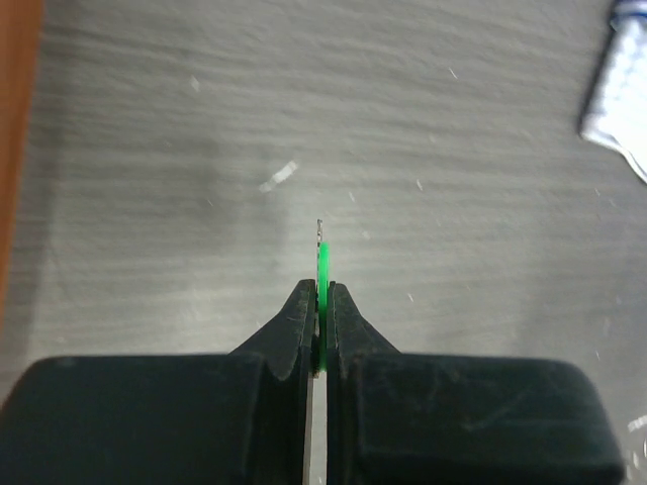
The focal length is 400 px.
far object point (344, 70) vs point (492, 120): Point (492, 120)
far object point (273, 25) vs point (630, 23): Point (630, 23)
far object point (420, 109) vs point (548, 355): Point (548, 355)
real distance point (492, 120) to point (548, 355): 19.7 cm
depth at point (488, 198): 24.9 cm
